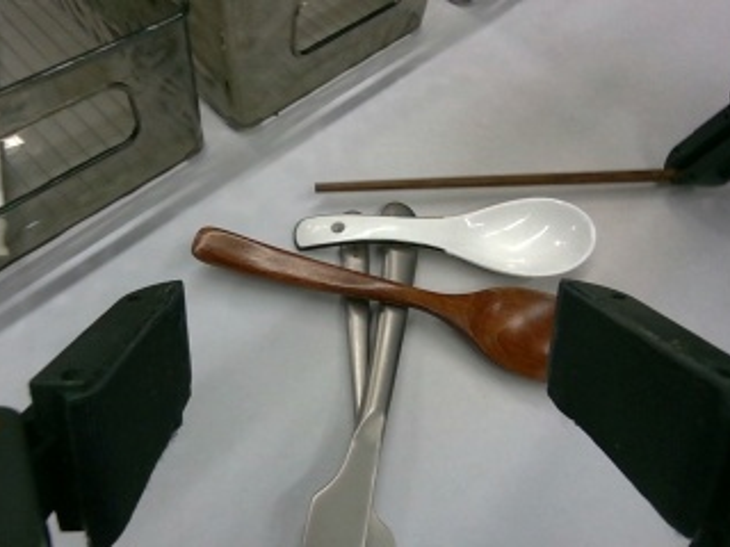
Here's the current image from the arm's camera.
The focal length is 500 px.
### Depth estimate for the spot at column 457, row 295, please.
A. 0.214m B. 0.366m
A.

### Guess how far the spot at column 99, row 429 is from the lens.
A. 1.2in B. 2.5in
B.

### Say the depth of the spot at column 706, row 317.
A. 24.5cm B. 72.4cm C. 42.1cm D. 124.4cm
A.

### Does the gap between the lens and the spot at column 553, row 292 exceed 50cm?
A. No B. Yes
A.

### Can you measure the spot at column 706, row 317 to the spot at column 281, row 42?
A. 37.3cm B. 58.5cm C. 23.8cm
C.

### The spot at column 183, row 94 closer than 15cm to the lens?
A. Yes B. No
B.

